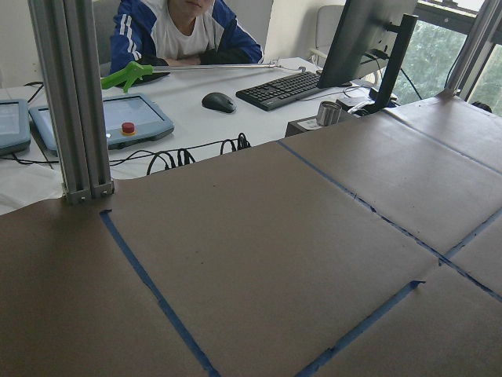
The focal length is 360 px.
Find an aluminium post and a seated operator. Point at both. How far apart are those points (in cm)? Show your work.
Aluminium post: pixel (74, 102), depth ≈ 45.1 cm
Seated operator: pixel (183, 31), depth ≈ 134.9 cm
Gap across the image ≈ 47.9 cm
Depth gap = 134.9 - 45.1 = 89.8 cm
Straight-line distance = √(gap across the image² + depth gap²) = √(47.9² + 89.8²) = 101.8 cm
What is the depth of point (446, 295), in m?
0.509
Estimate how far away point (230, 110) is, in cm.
110.2
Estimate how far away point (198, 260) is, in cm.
49.3
